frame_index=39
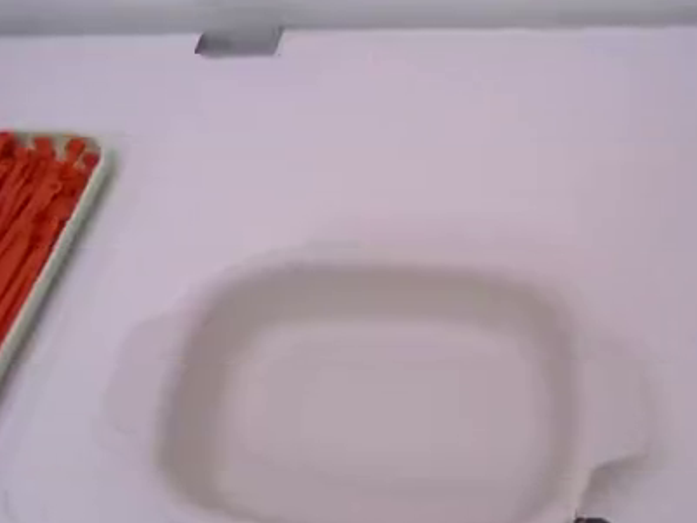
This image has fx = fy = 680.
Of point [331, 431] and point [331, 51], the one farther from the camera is point [331, 51].
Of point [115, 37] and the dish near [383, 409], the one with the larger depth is point [115, 37].
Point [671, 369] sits 31.4 cm from the camera.
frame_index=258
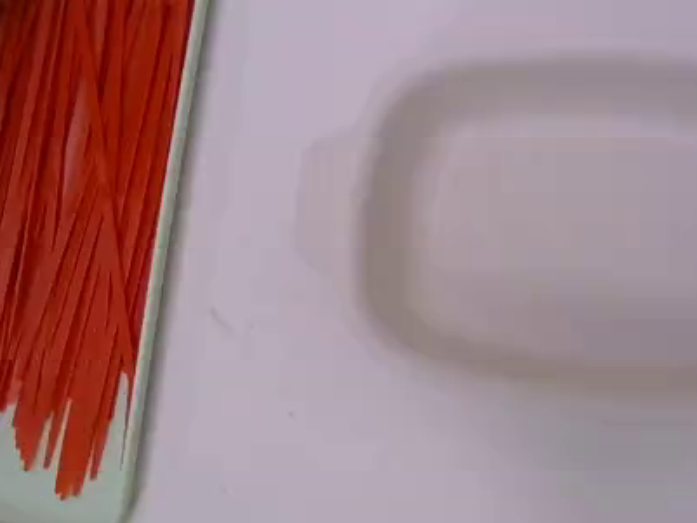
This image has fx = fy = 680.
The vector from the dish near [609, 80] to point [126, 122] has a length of 24.4 cm.
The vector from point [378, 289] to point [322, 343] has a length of 4.9 cm.
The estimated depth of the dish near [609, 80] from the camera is 28.1 cm.
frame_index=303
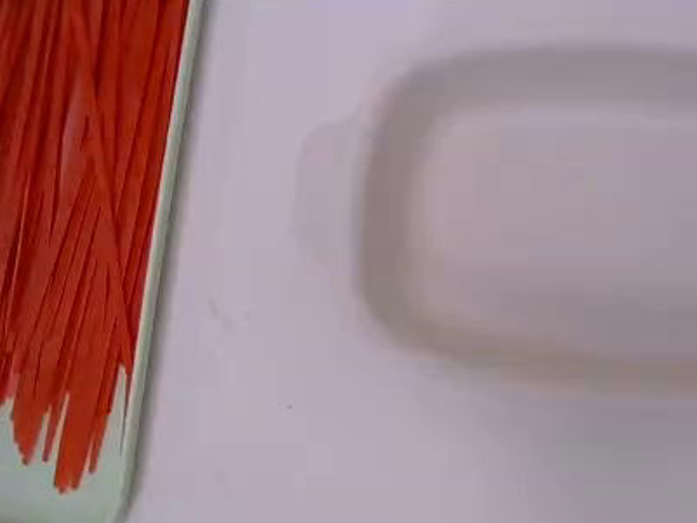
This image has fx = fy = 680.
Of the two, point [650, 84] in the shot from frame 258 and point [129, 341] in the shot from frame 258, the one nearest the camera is point [650, 84] in the shot from frame 258.
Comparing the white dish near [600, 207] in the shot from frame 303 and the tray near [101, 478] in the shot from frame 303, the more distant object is the tray.
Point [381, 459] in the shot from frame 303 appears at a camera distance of 31.0 cm.
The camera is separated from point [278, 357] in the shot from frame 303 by 33.5 cm.
